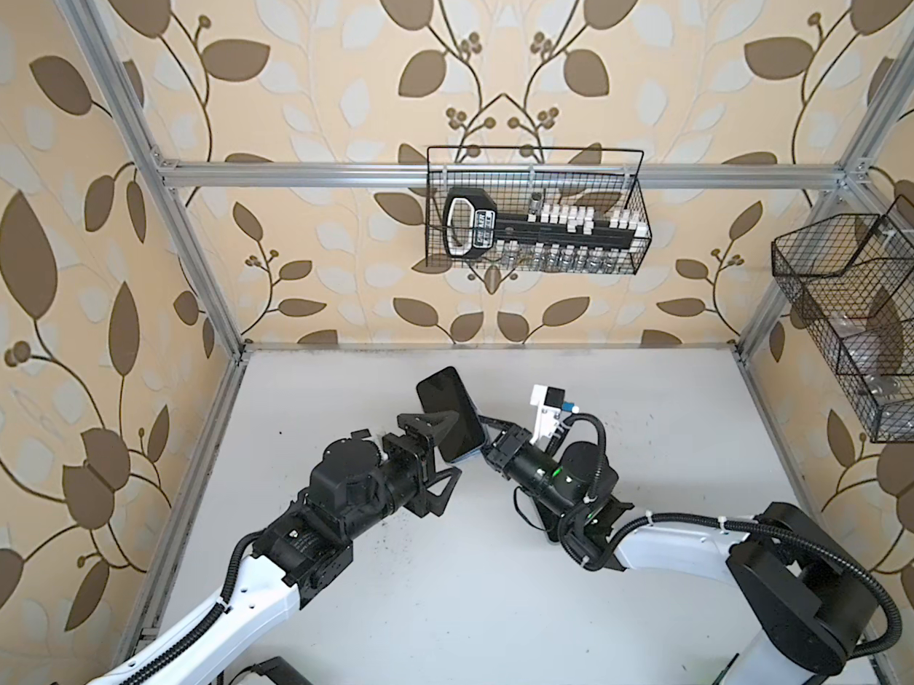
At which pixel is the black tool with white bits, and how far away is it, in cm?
(552, 234), 83.9 cm
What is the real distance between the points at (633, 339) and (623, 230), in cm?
45.2
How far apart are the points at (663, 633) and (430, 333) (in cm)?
76.2
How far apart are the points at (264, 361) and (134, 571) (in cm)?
50.7
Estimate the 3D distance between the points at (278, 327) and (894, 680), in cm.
130.6
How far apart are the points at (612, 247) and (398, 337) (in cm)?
55.3
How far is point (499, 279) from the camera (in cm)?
112.4
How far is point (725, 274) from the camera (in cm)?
110.5
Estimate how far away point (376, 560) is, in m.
0.917
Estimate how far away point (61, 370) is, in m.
0.742
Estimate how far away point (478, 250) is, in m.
0.894
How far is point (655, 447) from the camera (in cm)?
105.8
